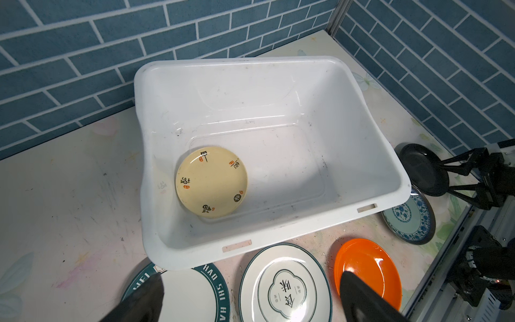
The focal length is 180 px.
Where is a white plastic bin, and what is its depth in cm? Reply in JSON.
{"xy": [283, 111], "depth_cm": 48.4}
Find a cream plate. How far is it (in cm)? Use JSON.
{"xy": [212, 172], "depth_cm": 40.2}
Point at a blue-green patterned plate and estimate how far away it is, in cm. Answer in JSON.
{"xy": [410, 218], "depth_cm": 45.7}
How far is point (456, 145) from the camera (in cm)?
61.1
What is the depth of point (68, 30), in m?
0.287
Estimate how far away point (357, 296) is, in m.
0.076
